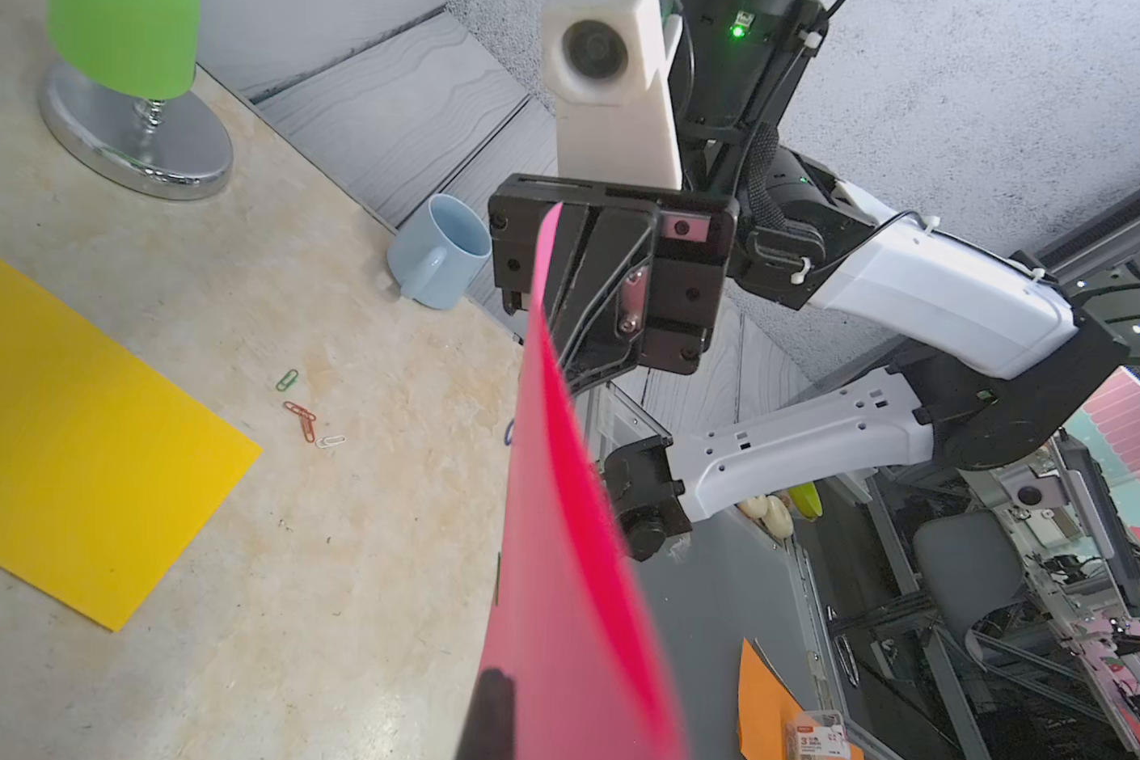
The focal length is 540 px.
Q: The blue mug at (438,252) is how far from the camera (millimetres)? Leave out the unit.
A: 579
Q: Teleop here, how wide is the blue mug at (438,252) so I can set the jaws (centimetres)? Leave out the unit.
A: 9.4
